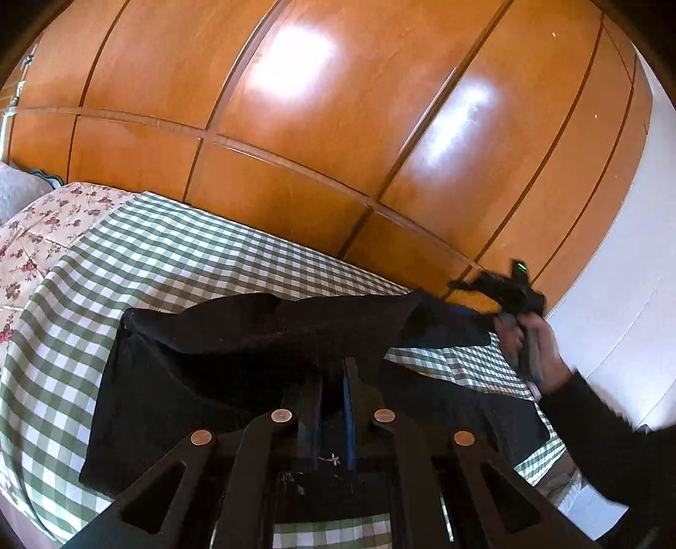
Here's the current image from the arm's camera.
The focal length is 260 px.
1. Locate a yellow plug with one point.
There isn't a yellow plug in this view.
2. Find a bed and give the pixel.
127,270
